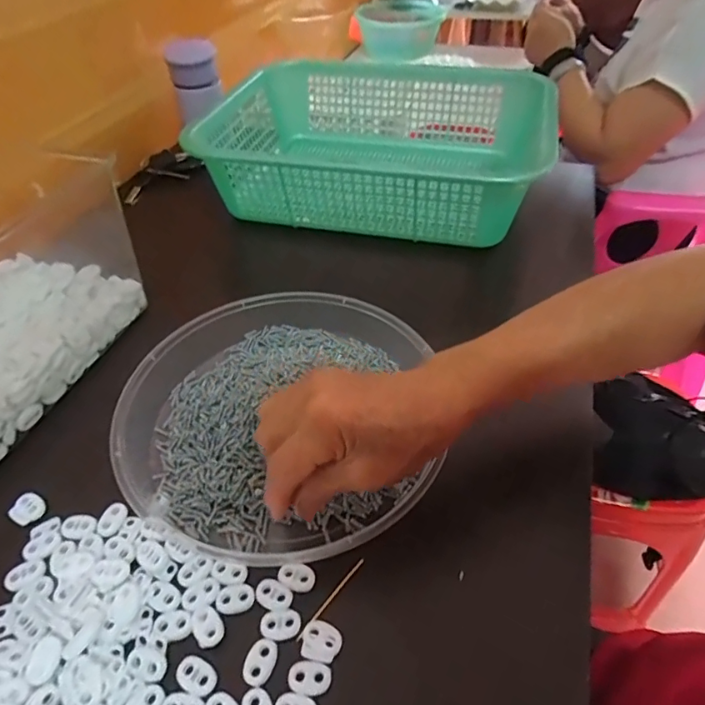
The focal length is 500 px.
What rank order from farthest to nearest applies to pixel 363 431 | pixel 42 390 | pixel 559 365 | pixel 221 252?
pixel 221 252 → pixel 42 390 → pixel 559 365 → pixel 363 431

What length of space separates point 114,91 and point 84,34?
0.243 ft

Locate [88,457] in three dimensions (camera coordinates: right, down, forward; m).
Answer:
(-0.206, 0.082, 0.389)

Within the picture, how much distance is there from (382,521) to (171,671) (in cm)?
13.9

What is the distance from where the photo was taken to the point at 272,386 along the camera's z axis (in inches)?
14.16

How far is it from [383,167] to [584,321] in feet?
0.83

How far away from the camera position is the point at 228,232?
1.948 ft

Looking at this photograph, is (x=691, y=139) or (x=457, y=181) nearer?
(x=457, y=181)

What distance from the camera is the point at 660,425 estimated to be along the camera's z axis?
2.161 ft

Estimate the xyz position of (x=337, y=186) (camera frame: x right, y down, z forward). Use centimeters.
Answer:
(-1.6, -16.9, 50.8)

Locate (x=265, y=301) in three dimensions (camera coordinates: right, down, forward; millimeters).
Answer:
(-76, -45, 437)

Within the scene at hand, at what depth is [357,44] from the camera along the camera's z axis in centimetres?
154.3

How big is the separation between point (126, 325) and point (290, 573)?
282mm

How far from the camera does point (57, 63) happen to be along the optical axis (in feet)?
2.13

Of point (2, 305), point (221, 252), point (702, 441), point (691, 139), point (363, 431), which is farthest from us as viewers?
point (691, 139)

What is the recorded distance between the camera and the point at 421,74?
2.187 ft

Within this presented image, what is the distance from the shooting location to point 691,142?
86.3 cm

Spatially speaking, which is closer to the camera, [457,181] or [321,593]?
[321,593]

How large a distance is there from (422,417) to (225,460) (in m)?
0.16

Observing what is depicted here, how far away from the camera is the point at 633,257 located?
956mm

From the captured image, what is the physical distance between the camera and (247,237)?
588mm

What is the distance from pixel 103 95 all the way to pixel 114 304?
0.43 m

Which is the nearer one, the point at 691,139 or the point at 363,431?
the point at 363,431
